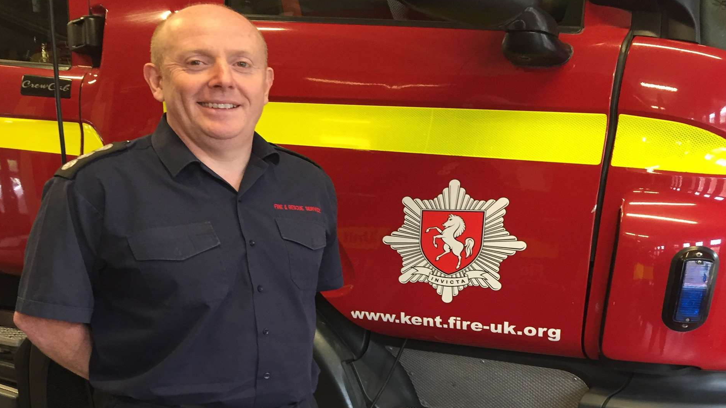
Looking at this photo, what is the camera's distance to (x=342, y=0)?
187 centimetres

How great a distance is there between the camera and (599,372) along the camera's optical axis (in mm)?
1659

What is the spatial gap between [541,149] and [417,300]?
0.49m

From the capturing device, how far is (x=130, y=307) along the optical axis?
1297 mm

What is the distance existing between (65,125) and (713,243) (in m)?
1.78

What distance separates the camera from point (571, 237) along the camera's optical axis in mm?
1563

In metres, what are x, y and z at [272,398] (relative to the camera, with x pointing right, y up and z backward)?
(-0.19, -0.41, -1.36)

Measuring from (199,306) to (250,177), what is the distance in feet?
0.97

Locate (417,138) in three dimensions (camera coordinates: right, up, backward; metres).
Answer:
(0.14, 0.17, -1.66)

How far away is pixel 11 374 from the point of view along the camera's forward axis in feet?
7.13

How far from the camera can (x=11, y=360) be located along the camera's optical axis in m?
2.15

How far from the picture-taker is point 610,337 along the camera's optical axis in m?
1.53

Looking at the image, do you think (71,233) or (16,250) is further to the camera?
(16,250)

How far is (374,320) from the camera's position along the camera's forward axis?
1.75 metres

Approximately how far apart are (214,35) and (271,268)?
1.65 feet

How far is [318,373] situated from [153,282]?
0.52 metres

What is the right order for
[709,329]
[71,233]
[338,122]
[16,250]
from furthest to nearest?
[16,250], [338,122], [709,329], [71,233]

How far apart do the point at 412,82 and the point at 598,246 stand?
2.00 ft

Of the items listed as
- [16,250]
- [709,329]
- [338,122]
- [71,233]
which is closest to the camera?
[71,233]

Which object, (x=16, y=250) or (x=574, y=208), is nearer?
(x=574, y=208)

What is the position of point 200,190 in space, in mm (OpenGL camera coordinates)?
(-337, 27, -1351)

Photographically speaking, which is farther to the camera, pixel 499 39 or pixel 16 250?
pixel 16 250

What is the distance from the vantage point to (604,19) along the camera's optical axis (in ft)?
5.42
